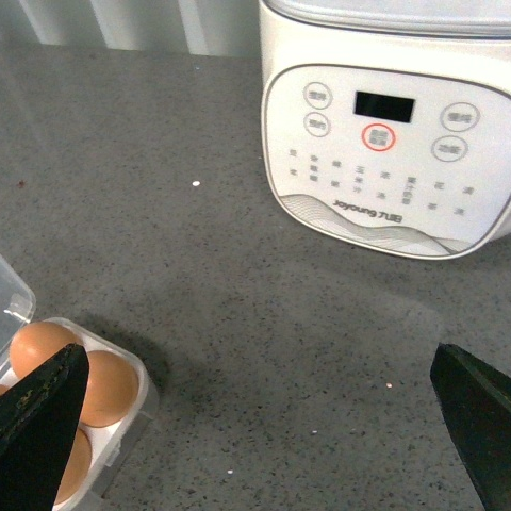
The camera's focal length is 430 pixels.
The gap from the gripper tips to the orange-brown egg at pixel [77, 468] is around one hundred seventy-one millimetres.
